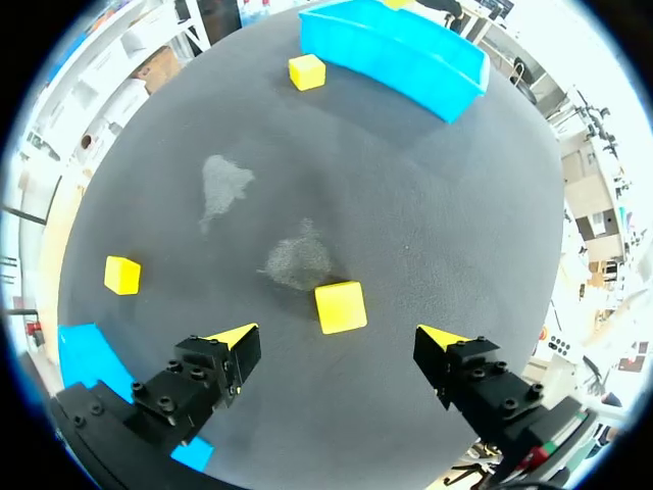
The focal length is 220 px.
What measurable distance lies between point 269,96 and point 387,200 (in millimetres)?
172

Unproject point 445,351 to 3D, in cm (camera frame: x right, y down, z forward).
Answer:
(4.7, 4.4, 7.7)

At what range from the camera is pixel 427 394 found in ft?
0.531

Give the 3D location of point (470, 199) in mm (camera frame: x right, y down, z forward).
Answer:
(143, -53, 192)

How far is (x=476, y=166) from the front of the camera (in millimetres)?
200

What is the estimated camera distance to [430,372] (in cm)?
8.8

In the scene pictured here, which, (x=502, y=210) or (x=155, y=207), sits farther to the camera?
(x=502, y=210)

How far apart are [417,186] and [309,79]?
0.161m

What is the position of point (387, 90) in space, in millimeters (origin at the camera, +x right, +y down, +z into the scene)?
(61, -191, 201)

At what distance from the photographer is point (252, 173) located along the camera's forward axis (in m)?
0.171

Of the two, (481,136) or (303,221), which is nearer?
(303,221)

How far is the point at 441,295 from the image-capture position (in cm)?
17.5

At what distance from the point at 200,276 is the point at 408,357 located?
19.3 cm

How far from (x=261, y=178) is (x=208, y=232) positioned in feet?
0.215

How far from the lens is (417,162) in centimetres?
19.0

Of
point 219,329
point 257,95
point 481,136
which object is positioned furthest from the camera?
point 481,136

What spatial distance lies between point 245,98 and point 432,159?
0.215 metres

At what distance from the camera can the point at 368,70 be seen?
187mm

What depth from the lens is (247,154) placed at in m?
0.173

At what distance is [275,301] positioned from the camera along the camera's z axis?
0.525 feet

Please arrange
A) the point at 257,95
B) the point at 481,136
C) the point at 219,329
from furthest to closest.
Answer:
the point at 481,136, the point at 257,95, the point at 219,329

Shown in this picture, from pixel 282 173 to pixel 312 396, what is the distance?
0.640 ft

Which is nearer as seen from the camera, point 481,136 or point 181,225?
point 181,225
